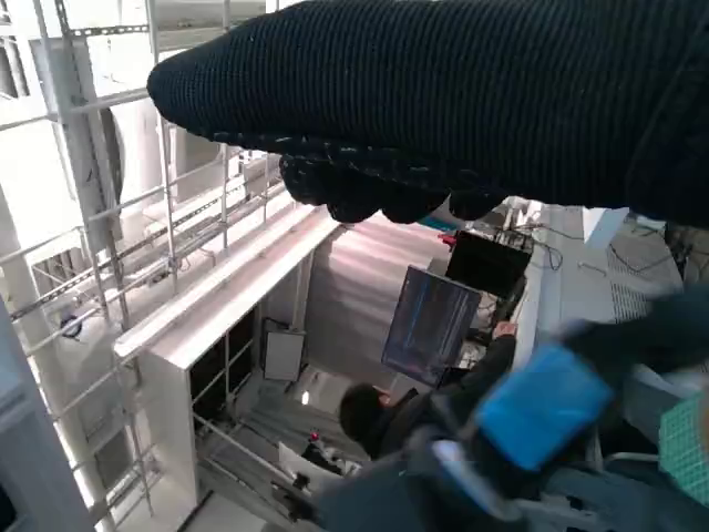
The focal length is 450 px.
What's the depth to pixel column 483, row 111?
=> 6.7 centimetres
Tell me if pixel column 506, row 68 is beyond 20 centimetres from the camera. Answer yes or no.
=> No
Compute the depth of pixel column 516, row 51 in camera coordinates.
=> 6.3 centimetres
